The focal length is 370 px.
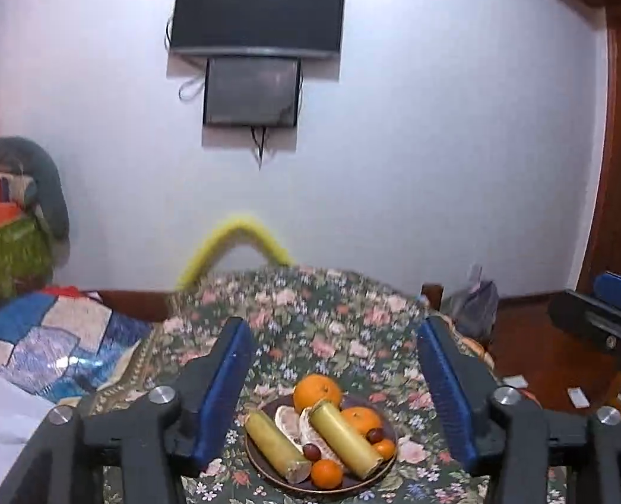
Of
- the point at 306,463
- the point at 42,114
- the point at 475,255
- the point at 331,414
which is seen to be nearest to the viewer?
the point at 306,463

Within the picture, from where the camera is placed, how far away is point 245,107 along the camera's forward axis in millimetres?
1375

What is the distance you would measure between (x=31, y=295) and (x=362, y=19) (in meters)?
1.67

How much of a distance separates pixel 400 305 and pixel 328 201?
0.90 metres

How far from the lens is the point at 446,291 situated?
1895mm

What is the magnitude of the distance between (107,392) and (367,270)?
142.9 centimetres

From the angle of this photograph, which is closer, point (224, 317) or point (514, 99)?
point (224, 317)

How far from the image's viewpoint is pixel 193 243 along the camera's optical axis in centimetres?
160.6

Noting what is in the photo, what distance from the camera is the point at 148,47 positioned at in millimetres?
1295

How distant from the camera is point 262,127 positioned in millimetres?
1435

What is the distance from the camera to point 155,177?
4.880 ft

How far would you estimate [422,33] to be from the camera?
1.42 m

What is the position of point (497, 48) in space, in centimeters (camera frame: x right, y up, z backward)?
(94.4, 103.2, -147.1)

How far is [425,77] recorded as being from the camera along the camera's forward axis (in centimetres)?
149.1

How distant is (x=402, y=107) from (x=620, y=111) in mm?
1405

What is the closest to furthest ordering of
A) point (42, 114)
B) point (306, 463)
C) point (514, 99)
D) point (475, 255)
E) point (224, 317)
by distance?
point (306, 463) → point (224, 317) → point (42, 114) → point (514, 99) → point (475, 255)

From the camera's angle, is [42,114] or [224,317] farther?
[42,114]

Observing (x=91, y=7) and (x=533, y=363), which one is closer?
(x=91, y=7)

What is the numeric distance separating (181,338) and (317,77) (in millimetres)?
1219

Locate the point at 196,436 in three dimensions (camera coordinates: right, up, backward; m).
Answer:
(-0.030, -0.047, -0.082)

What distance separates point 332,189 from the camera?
1615 mm

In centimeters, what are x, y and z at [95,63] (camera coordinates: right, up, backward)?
(-98.9, 82.2, -127.3)

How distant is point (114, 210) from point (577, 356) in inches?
95.32
